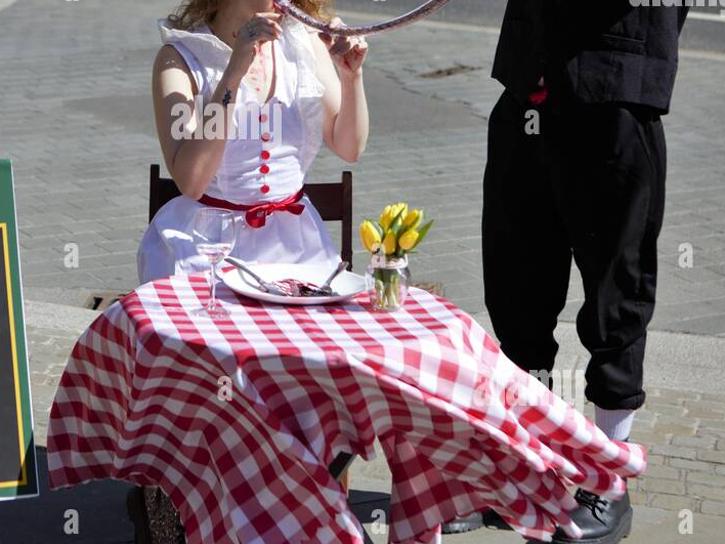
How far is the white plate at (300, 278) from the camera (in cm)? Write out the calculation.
Opposite edges: (224, 284), (367, 284)
Real size ≈ 37.3 cm
Apparent size = 367 − 224 = 143 px
Focal length ≈ 1550 px
Distance = focal length × real size / apparent size = 1550 × 37.3 / 143 = 404.3 cm
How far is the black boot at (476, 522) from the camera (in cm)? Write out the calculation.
Opposite edges: (441, 530), (508, 525)
Real size ≈ 20.1 cm
Apparent size = √((508 − 441)² + (530 − 525)²) = 67 px
Distance = focal length × real size / apparent size = 1550 × 20.1 / 67 = 465.0 cm
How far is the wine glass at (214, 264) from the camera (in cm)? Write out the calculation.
Opposite edges: (216, 210), (216, 308)
Real size ≈ 27.8 cm
Apparent size = 308 − 210 = 98 px
Distance = focal length × real size / apparent size = 1550 × 27.8 / 98 = 439.7 cm
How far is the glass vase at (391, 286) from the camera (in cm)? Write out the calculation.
Opposite edges: (387, 256), (387, 311)
Real size ≈ 13.8 cm
Apparent size = 311 − 256 = 55 px
Distance = focal length × real size / apparent size = 1550 × 13.8 / 55 = 388.9 cm
